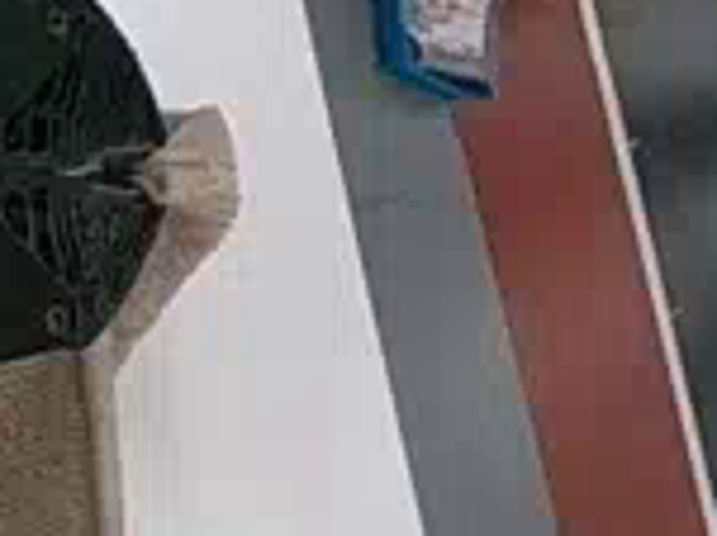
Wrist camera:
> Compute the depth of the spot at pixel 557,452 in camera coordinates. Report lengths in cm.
227.8 centimetres
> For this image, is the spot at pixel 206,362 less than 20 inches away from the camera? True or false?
True
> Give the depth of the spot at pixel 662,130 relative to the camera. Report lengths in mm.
3199 millimetres
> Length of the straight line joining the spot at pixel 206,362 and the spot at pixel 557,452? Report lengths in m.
2.011 metres
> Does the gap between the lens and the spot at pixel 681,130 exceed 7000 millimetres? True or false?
False
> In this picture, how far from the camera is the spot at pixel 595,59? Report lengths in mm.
2840 millimetres
